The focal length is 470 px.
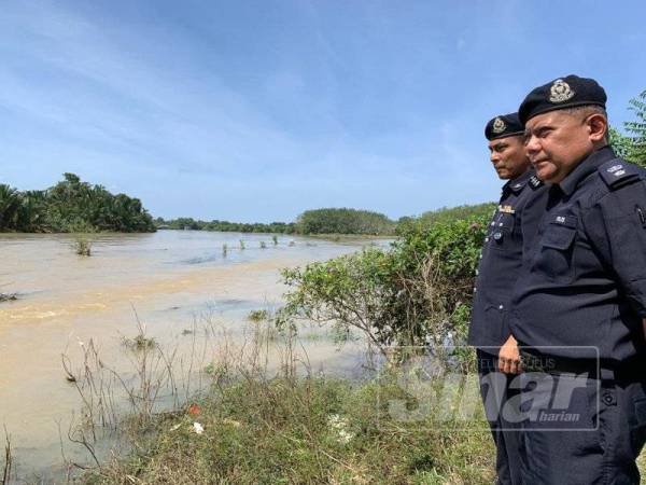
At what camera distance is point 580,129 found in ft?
4.96

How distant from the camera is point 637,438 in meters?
1.35

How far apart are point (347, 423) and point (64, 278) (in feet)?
38.8

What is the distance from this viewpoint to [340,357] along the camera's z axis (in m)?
5.78

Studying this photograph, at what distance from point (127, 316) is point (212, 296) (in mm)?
2635

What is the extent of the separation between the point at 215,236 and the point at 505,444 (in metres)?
52.4

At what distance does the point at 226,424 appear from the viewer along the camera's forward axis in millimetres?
3197

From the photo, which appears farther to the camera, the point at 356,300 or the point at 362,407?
the point at 356,300

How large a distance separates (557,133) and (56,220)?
45.0 meters

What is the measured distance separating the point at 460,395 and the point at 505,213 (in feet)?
5.91

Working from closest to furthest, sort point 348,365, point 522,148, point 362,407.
1. point 522,148
2. point 362,407
3. point 348,365

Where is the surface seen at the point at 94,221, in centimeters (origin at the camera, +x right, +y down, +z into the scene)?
(-2169, -199, 4456)

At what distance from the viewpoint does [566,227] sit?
144cm

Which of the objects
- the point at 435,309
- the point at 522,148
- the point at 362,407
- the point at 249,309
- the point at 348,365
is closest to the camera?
the point at 522,148

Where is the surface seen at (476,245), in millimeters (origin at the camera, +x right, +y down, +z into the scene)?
(1353, 24, 4145)

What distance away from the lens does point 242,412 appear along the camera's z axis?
11.3ft

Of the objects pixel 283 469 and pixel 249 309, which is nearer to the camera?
pixel 283 469

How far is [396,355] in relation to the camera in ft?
13.9

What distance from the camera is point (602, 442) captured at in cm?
134

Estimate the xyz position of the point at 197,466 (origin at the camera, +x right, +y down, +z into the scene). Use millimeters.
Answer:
(-724, 1290, 2715)

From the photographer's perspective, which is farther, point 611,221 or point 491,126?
point 491,126

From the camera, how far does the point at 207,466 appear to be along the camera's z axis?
8.84 ft

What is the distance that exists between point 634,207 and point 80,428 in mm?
3971
